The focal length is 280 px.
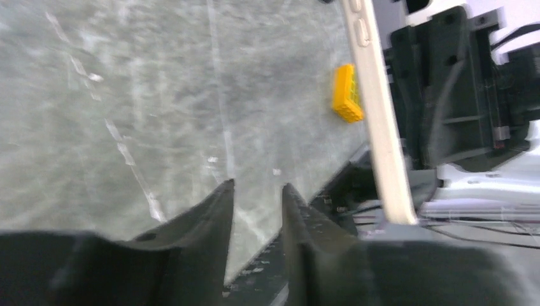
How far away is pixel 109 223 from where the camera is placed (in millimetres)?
242

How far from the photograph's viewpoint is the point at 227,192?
0.125 meters

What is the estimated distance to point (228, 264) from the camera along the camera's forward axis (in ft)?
1.043

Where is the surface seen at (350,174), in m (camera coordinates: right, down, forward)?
(0.152, 0.037, 0.513)

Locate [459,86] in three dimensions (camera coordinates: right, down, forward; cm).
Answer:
(13.1, -4.7, 18.8)

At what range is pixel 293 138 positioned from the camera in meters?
0.434

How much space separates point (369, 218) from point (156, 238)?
550 mm

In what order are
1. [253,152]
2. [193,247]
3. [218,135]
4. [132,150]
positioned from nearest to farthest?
[193,247] < [132,150] < [218,135] < [253,152]

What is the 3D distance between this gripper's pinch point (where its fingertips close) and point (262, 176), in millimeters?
228

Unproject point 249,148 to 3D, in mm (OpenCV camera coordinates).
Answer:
(-26, -8, 369)

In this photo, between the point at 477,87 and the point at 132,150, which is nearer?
the point at 477,87

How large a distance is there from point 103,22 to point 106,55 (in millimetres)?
33

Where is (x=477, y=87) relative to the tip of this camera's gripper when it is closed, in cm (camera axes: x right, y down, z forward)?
(14.6, -6.3, 3.4)

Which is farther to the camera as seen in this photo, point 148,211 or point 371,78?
point 148,211

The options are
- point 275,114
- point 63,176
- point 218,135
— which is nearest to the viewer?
point 63,176

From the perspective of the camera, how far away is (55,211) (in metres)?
0.217

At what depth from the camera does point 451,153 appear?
0.541 feet

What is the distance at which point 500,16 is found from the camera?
0.183 m

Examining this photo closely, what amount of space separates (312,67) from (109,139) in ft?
1.214

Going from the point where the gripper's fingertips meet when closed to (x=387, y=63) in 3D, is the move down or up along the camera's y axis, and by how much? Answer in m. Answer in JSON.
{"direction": "up", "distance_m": 0.089}

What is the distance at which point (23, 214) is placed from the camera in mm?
204

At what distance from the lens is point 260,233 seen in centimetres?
35.7

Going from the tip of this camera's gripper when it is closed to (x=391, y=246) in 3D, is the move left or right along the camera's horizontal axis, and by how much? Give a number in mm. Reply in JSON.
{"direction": "right", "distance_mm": 21}

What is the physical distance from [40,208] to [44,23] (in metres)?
0.155

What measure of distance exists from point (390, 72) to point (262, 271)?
10.69 inches

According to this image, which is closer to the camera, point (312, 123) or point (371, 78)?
point (371, 78)

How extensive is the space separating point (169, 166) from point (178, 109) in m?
0.065
